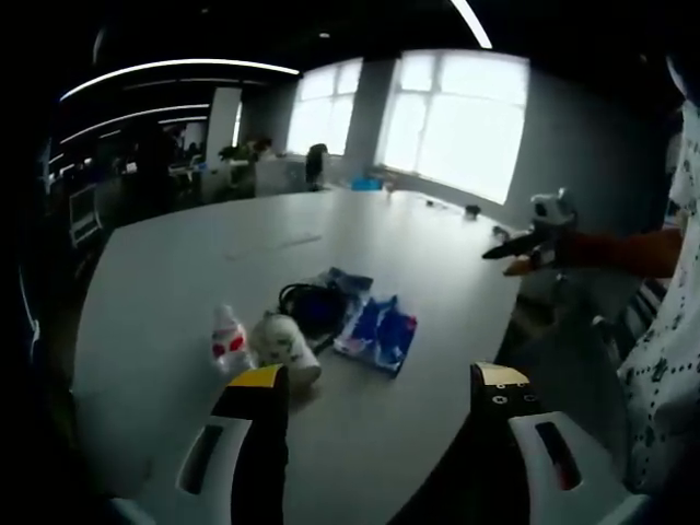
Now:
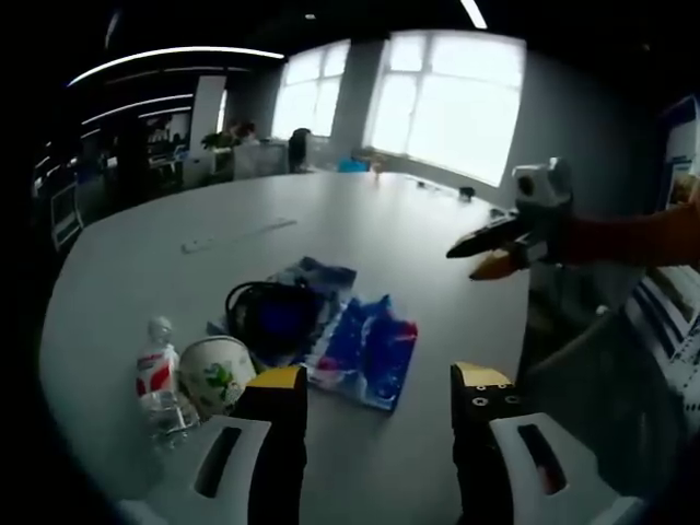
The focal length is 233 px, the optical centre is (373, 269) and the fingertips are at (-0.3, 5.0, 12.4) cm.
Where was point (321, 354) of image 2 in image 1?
[348, 334]
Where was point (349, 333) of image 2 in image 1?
[368, 321]
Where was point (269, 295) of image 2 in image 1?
[309, 294]
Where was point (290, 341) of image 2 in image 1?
[327, 324]
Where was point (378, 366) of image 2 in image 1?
[388, 344]
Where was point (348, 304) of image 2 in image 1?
[367, 302]
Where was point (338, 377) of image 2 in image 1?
[360, 347]
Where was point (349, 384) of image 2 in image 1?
[368, 351]
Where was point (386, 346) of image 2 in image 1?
[394, 331]
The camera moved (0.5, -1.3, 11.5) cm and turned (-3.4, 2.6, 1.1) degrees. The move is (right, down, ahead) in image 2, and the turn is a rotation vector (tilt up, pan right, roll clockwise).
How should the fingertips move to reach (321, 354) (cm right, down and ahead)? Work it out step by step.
Match in image 1: (348, 334)
Lens distortion: too large to triangulate
Depth: about 23.6 cm
Right of the camera: about -5.7 cm
Down from the camera: about 9.3 cm
Offset = (right, down, depth) - fingertips = (-5.7, 9.3, 23.6) - (-0.3, 5.0, 12.4) = (-5.4, 4.3, 11.2) cm
Between the fingers? no
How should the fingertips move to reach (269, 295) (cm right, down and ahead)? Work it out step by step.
Match in image 1: (309, 294)
Lens distortion: too large to triangulate
Depth: about 28.4 cm
Right of the camera: about -13.7 cm
Down from the camera: about 3.5 cm
Offset = (right, down, depth) - fingertips = (-13.7, 3.5, 28.4) - (-0.3, 5.0, 12.4) = (-13.4, -1.5, 16.0) cm
Between the fingers? no
